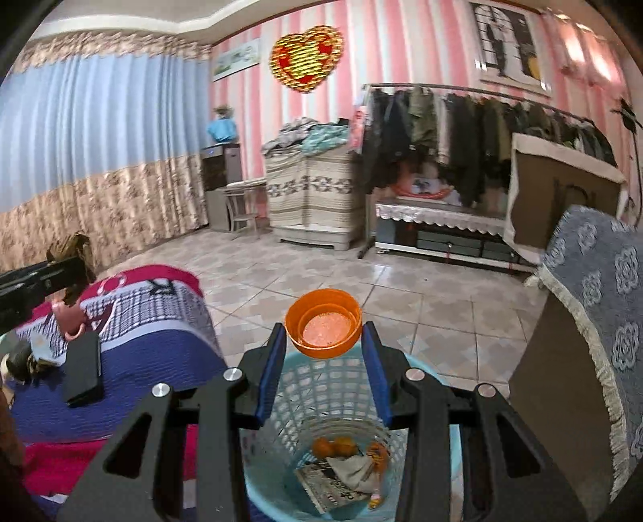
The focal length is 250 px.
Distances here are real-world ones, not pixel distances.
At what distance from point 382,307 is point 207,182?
2.471 metres

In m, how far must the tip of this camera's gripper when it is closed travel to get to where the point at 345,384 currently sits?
0.253

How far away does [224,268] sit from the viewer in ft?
5.844

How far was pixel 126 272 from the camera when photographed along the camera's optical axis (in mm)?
469

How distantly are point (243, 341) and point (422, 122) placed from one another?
162.6 cm

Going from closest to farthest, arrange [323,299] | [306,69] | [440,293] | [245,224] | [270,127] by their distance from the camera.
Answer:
[323,299] → [440,293] → [306,69] → [270,127] → [245,224]

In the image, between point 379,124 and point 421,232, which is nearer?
point 379,124

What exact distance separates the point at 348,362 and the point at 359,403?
3.58 inches

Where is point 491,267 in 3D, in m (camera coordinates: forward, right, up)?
(1.607, 1.313, -0.028)

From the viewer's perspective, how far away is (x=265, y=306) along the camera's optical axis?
1.297 meters

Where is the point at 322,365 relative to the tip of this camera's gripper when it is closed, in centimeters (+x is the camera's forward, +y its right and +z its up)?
(19.2, -0.1, -10.3)

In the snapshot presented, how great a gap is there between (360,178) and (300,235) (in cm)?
69.0

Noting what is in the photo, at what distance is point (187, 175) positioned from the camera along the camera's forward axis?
8.150ft

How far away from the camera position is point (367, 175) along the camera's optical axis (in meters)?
1.592

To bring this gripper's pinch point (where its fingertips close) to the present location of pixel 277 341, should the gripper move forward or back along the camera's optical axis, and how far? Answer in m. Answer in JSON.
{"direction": "back", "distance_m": 0.030}

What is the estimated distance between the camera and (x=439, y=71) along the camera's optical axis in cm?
145.5

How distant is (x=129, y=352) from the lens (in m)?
0.268

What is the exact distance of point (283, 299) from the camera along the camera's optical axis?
1367 millimetres

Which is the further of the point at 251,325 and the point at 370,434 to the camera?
the point at 251,325

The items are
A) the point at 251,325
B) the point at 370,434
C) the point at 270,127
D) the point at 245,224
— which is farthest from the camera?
the point at 245,224

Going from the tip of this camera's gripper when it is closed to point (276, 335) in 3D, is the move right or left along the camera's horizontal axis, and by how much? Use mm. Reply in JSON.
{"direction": "left", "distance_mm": 21}

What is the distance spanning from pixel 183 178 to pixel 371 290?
2450 millimetres

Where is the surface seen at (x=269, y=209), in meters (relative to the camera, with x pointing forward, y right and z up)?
(2.132, -0.472, 0.486)

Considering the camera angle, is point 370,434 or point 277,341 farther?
point 370,434

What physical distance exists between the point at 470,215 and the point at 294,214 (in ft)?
4.546

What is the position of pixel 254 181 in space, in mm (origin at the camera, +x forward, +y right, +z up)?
(2383, -694, 846)

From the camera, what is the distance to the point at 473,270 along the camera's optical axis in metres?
1.612
